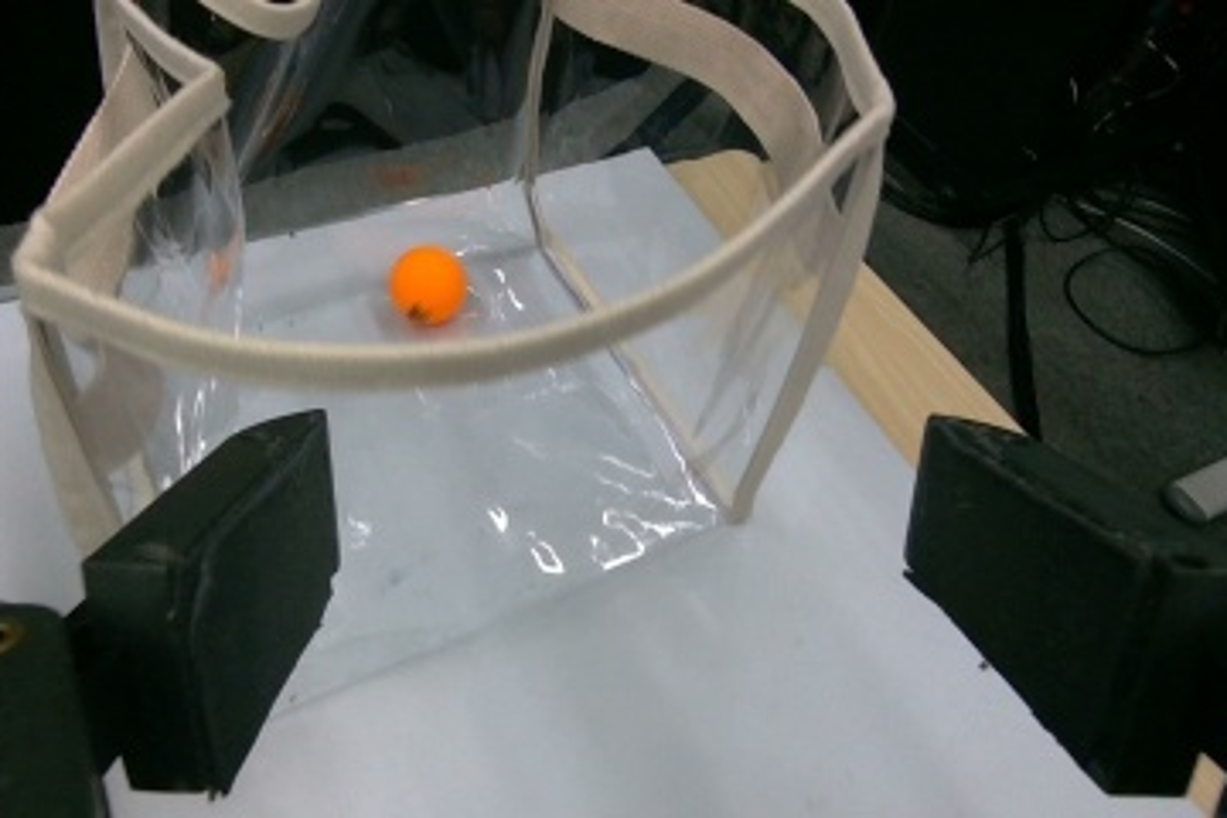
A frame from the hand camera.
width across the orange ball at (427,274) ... 4.0 centimeters
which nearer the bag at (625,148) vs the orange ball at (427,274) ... the orange ball
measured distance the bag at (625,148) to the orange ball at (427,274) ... 19.3 centimeters
